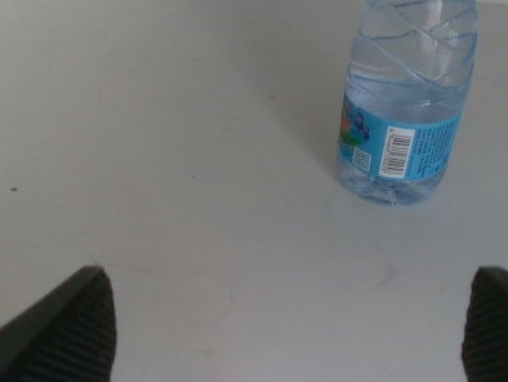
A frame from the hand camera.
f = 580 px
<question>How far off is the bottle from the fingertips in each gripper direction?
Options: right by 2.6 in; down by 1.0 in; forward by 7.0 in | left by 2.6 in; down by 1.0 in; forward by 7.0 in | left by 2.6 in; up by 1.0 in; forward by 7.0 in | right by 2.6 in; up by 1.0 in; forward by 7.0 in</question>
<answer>right by 2.6 in; up by 1.0 in; forward by 7.0 in</answer>
